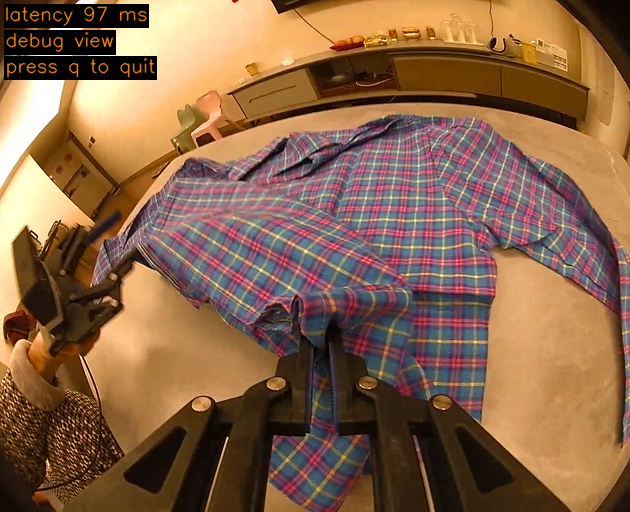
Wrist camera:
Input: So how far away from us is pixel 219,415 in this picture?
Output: The camera is 6.8 cm from pixel 219,415.
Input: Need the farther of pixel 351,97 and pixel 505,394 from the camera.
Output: Pixel 351,97 sits farther back.
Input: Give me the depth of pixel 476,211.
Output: Around 20.4 cm.
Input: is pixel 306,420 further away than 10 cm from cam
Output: no
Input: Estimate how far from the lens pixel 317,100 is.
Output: Roughly 135.9 cm.
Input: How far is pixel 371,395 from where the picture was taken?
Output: About 7.6 cm.
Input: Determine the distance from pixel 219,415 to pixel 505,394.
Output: roughly 19.3 cm
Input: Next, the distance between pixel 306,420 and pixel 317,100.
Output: Roughly 175.8 cm.
